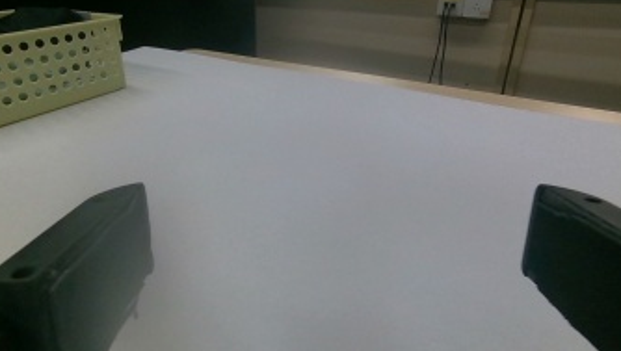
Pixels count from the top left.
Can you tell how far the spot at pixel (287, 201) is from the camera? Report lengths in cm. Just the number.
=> 26.6
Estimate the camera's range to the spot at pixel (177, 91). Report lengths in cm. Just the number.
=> 46.2
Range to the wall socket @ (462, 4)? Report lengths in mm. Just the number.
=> 1344
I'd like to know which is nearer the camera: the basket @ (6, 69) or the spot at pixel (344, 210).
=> spot at pixel (344, 210)
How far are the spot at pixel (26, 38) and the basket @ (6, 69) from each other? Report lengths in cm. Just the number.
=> 3.6
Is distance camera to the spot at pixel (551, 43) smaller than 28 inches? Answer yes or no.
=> No.
